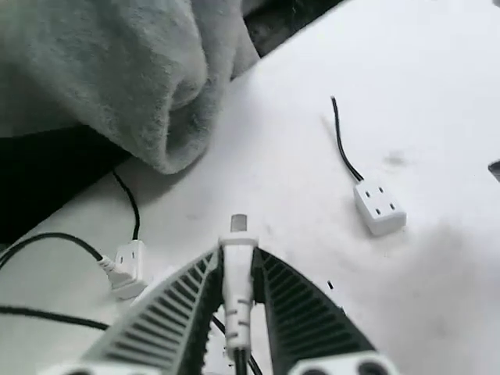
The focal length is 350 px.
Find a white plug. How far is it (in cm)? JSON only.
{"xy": [384, 216], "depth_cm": 27.2}
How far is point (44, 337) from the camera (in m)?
0.298
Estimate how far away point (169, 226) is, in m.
0.325
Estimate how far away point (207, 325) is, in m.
0.105
